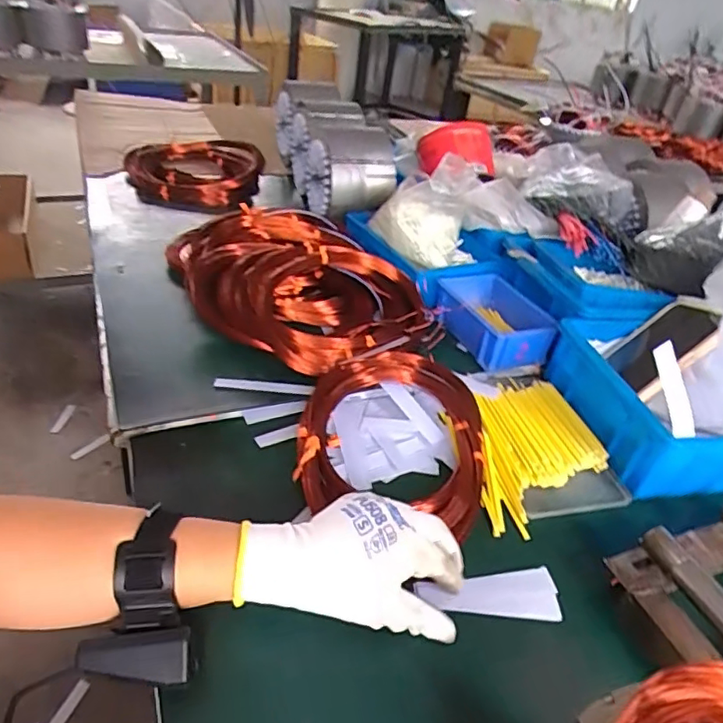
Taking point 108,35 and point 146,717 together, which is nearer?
point 146,717

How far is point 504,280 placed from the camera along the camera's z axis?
30.11 inches

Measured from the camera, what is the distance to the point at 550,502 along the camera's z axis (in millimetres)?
519

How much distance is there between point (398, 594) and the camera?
1.232 feet

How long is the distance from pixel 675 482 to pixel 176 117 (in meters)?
1.298

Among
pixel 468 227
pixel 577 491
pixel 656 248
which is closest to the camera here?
pixel 577 491

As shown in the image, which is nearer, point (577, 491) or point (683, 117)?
point (577, 491)

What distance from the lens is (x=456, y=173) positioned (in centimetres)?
79.6

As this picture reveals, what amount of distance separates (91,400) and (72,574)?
4.778ft

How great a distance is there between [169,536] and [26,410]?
159.6cm

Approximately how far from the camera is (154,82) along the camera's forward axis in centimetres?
180.3

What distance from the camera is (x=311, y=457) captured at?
1.637 ft

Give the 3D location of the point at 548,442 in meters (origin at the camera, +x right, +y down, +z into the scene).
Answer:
(0.186, 0.081, 0.564)

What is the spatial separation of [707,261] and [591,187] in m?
0.250

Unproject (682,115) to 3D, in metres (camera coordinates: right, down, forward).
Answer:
(0.972, -0.745, 1.720)

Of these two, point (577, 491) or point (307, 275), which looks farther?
point (307, 275)

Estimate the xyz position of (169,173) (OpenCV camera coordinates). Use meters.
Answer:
(-0.350, -0.343, 1.034)

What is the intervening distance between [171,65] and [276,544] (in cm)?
175.8

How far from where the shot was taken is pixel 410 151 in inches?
42.09

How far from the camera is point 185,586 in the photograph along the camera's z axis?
0.358m

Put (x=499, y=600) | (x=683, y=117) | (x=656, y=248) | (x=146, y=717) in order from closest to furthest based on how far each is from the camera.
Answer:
(x=499, y=600), (x=656, y=248), (x=146, y=717), (x=683, y=117)

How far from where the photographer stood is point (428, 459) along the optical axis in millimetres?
543

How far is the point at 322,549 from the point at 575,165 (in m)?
0.764
